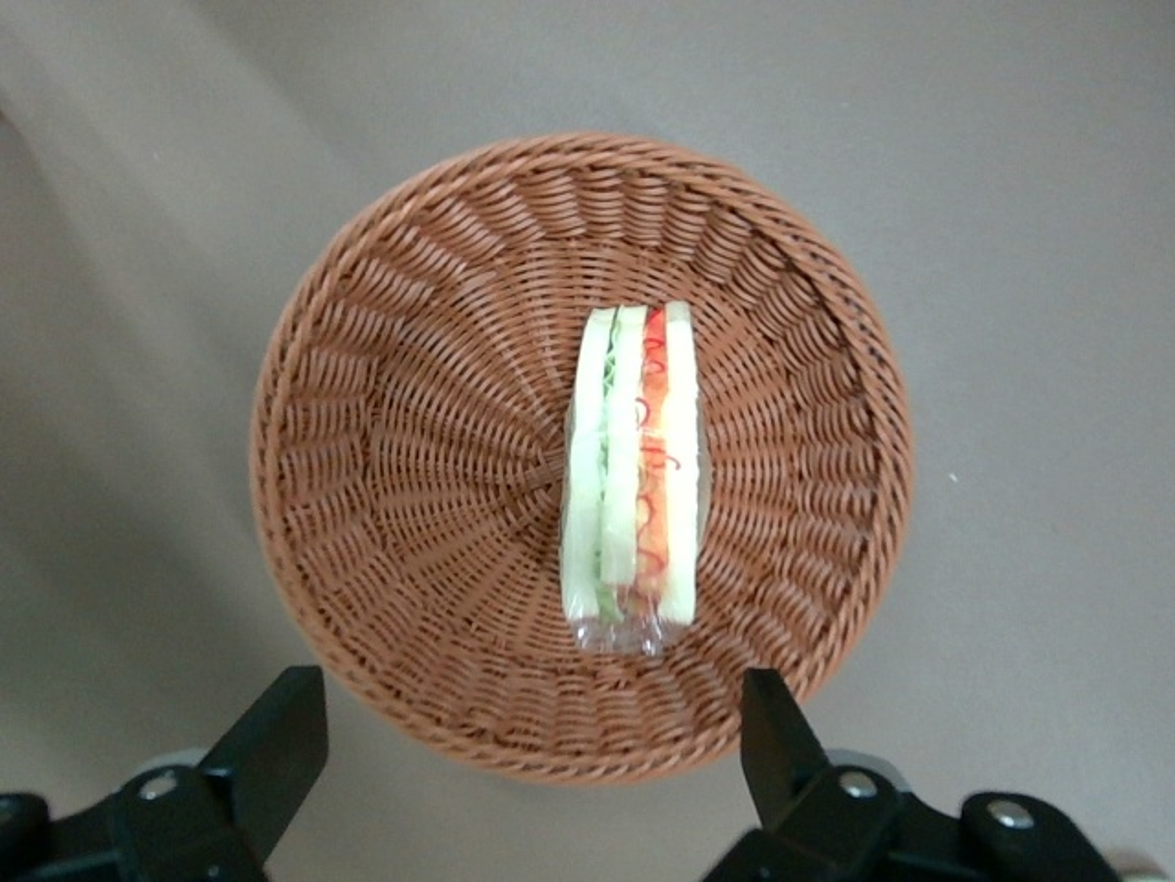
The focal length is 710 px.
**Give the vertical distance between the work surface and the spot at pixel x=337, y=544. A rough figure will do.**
33 millimetres.

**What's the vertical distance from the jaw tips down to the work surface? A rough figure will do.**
211 millimetres.

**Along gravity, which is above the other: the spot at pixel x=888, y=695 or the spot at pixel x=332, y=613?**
The spot at pixel x=332, y=613.

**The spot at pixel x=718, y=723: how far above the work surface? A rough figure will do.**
54 millimetres.

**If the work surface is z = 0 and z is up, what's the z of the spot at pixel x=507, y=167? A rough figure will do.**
56 millimetres.

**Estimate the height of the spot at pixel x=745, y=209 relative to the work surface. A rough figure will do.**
59 millimetres.

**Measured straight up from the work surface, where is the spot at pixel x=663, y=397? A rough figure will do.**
76 millimetres.

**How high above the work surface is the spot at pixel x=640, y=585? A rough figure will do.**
128 millimetres.

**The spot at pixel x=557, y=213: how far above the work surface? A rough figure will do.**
28 millimetres.

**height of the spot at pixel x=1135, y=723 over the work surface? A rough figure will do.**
0 millimetres.

